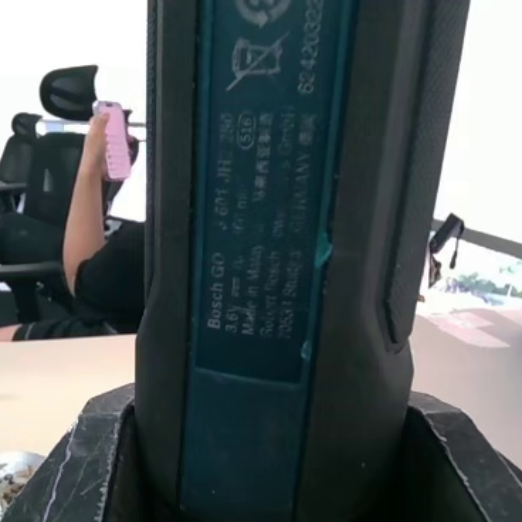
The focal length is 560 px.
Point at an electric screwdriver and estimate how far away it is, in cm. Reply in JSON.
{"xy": [297, 156], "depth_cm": 5.6}
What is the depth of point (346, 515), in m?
0.07
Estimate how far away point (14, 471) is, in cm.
24.2
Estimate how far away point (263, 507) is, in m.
0.07
